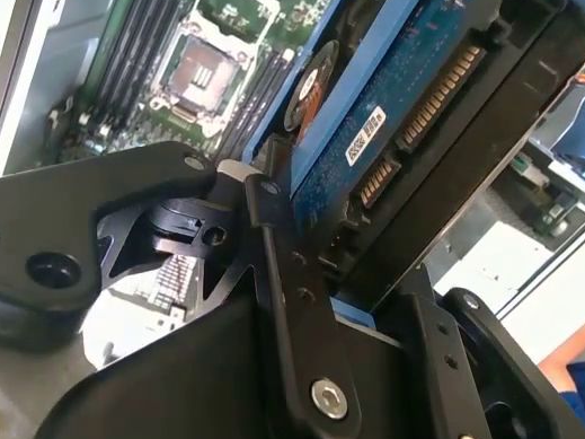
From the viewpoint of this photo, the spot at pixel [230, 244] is 11.1 centimeters away.
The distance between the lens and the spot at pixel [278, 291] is 8.2 centimeters.
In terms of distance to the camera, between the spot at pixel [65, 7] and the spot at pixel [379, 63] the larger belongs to the spot at pixel [65, 7].
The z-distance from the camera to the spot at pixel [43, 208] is 7.6 centimeters.
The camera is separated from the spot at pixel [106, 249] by 9.3 centimeters.
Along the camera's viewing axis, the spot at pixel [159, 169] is 9.8 centimeters out.
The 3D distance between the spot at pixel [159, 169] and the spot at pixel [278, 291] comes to 3.9 centimeters.
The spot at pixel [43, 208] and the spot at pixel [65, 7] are 28.8 centimeters apart.
